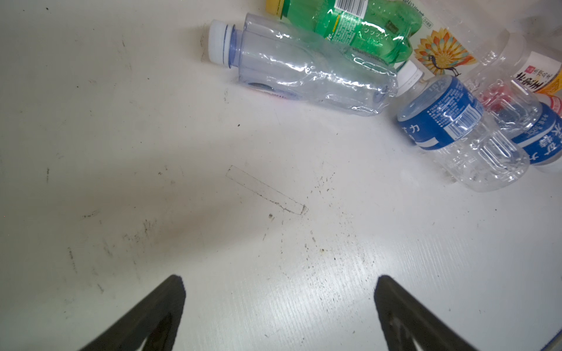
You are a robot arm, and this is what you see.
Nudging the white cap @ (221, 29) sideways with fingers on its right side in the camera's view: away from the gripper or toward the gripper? away from the gripper
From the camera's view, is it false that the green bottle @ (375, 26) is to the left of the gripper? yes
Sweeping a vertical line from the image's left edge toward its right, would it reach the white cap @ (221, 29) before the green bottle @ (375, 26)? yes
